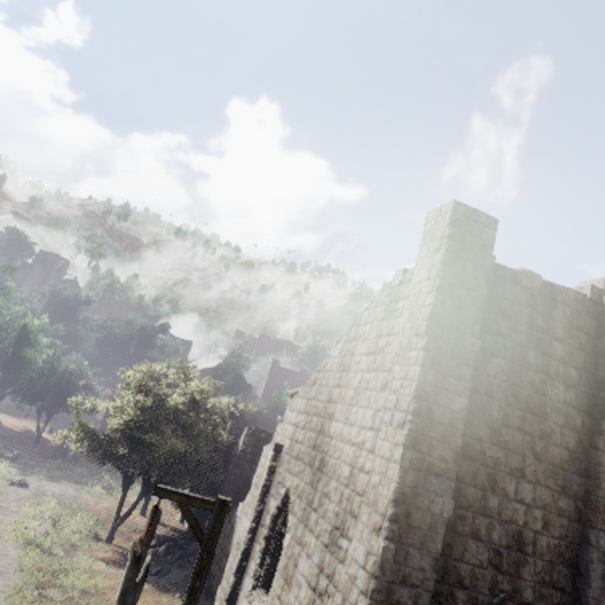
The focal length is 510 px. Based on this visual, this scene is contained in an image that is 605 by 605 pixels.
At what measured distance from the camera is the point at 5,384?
40.1 metres

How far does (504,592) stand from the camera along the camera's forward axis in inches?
446

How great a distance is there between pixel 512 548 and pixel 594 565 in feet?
6.13

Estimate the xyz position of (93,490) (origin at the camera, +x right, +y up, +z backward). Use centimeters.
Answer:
(-1241, -1100, -3445)

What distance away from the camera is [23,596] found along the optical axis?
1725 centimetres

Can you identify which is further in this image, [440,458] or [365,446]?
[365,446]

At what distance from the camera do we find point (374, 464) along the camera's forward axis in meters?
11.7

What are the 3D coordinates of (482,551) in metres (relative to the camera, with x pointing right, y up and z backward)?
(3.85, -5.09, -11.29)

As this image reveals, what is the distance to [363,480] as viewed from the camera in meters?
12.6

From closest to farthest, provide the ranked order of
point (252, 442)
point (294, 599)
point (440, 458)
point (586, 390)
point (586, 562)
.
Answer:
point (440, 458) < point (586, 562) < point (586, 390) < point (294, 599) < point (252, 442)

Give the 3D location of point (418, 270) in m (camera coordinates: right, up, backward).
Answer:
(2.91, 0.87, -12.46)

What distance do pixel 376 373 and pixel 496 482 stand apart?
3.82 meters

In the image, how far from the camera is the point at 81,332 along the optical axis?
62635 mm

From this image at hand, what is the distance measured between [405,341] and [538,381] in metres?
3.38

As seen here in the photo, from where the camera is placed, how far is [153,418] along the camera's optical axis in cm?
2494

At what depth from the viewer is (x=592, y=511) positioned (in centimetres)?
1181

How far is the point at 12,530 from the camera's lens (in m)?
21.2

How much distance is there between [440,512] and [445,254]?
5332 mm

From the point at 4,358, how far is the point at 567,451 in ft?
132

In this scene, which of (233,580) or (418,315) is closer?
(418,315)

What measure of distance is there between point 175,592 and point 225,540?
7.89 feet

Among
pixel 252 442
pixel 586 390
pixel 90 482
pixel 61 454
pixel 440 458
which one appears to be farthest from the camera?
pixel 61 454

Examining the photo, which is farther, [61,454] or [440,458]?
[61,454]
